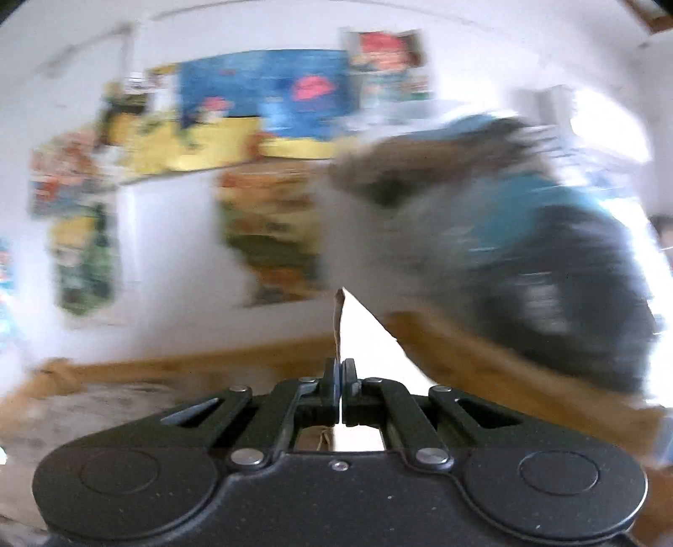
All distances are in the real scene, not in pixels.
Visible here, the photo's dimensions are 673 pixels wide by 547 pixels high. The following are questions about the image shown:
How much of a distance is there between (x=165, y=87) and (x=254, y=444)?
98.0 cm

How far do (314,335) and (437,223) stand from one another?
44.5 centimetres

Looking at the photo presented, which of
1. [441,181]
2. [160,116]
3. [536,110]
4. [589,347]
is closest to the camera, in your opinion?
[589,347]

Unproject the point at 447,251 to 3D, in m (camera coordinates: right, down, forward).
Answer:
(0.166, -0.064, 0.474)

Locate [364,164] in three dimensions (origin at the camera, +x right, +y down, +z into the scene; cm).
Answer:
(4.4, -25.1, 58.5)

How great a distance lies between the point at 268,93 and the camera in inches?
28.36

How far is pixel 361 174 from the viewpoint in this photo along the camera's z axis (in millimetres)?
595

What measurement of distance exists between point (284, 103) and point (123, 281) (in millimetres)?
660

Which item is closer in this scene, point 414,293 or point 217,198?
point 217,198

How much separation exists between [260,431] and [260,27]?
1037 millimetres

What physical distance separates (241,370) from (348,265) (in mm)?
398

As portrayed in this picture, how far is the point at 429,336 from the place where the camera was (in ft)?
2.410

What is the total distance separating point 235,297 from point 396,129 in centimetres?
62.5

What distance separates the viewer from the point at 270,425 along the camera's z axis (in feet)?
0.226

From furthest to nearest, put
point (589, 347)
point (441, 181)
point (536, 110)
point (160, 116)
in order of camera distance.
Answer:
point (536, 110), point (160, 116), point (441, 181), point (589, 347)

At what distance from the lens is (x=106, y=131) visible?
2.078 feet

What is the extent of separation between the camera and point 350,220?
831 millimetres

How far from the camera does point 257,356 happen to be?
30.43 inches

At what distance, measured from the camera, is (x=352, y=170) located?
0.603 meters

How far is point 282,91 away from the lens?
728 mm

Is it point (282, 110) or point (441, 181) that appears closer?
point (441, 181)

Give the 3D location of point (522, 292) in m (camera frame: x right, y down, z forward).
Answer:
(0.230, 0.000, 0.355)
